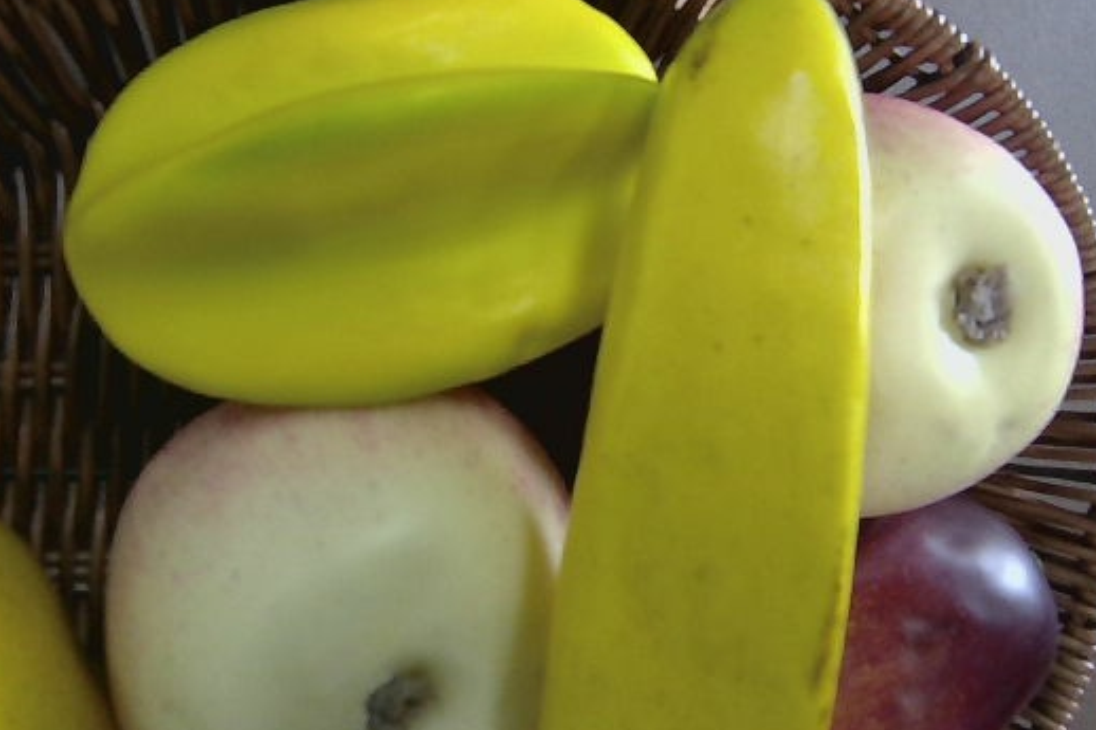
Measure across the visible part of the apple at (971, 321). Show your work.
True span ≈ 6.2 cm
Edges: (971, 484), (973, 130)
Apparent span = √((973 − 971)² + (484 − 130)²) = 354 px
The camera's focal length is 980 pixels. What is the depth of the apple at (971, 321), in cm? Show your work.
Depth = focal length × true span ÷ apparent span = 980 × 6.2 ÷ 354 = 17.2 cm
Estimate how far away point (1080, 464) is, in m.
0.235
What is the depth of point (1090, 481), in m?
0.232
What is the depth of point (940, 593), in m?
0.190
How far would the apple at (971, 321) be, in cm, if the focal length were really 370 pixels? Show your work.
Depth = focal length × true span ÷ apparent span = 370 × 6.2 ÷ 354 = 6.5 cm
